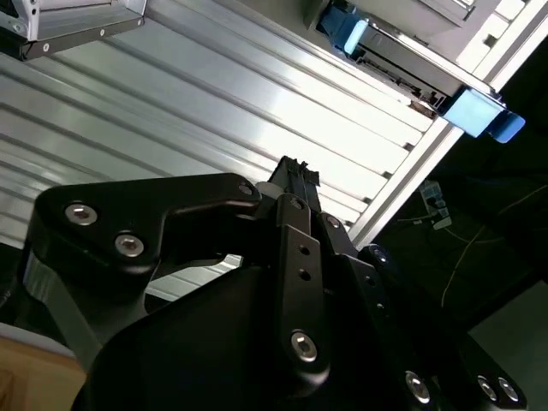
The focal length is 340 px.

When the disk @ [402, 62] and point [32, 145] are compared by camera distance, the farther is point [32, 145].
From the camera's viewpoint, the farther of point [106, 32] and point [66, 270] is point [106, 32].
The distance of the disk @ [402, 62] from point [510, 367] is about 72.2 inches.
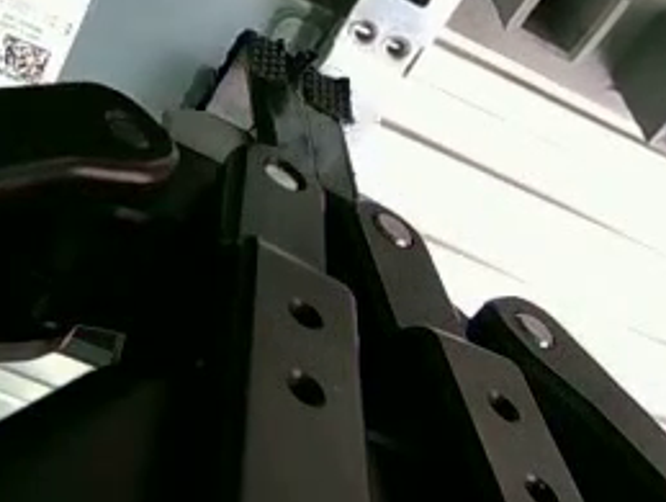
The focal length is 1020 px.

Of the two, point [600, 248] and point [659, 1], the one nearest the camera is point [659, 1].
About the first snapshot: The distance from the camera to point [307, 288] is 3.2 inches.
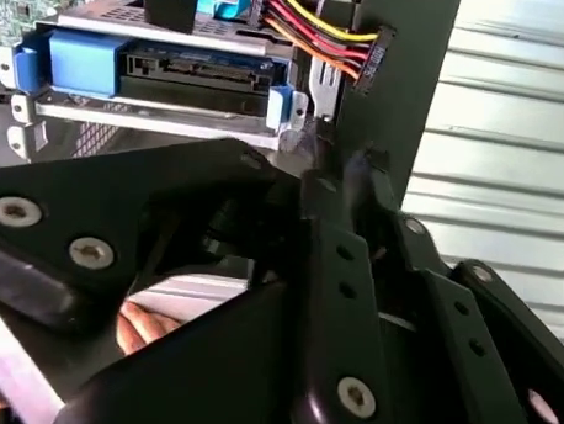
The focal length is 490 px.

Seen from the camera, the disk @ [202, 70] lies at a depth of 8.2 inches.
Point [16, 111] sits 8.5 inches from the camera.
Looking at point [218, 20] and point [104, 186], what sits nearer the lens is point [104, 186].
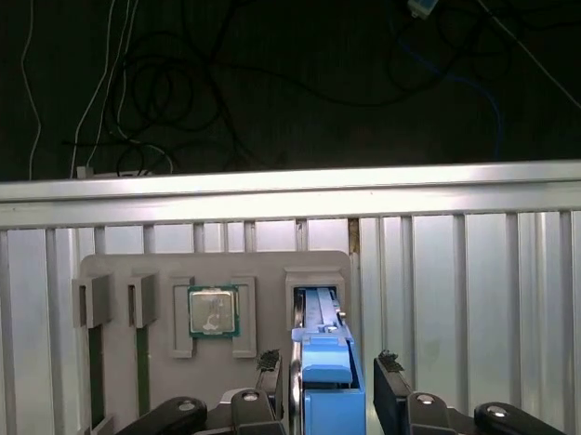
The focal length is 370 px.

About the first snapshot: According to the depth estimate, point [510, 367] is 58.9 inches from the camera.
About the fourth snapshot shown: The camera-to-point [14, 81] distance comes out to 45.8 inches.
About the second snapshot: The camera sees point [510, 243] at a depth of 17.5 inches.
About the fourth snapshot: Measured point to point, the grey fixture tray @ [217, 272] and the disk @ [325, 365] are 6.5 inches apart.
